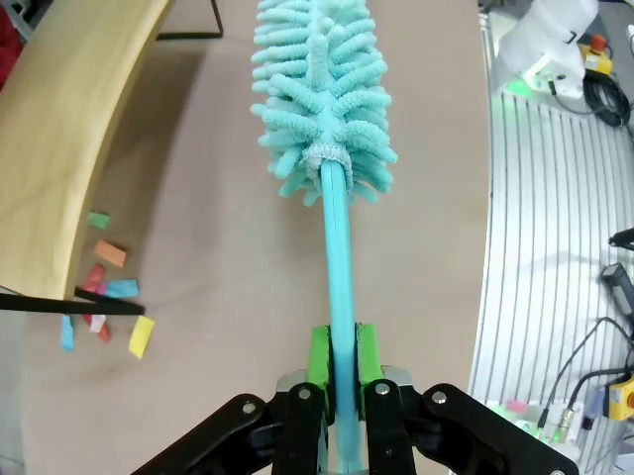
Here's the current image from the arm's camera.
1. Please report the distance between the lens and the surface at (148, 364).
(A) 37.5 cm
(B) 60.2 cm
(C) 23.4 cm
A
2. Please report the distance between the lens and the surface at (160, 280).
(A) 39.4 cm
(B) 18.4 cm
A
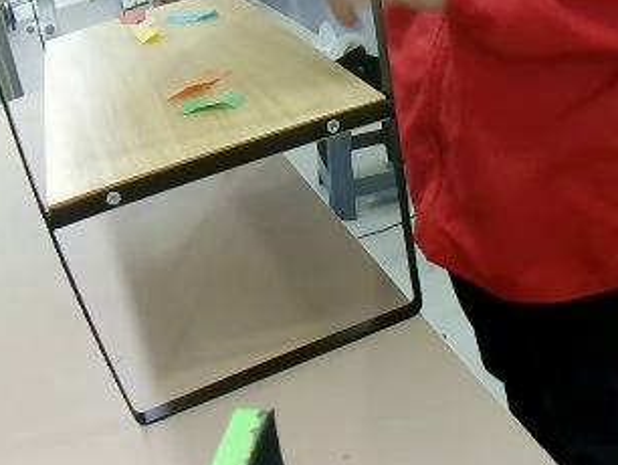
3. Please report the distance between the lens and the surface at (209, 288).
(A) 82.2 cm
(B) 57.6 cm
B
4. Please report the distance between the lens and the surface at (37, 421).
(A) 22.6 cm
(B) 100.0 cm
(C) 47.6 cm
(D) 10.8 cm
C
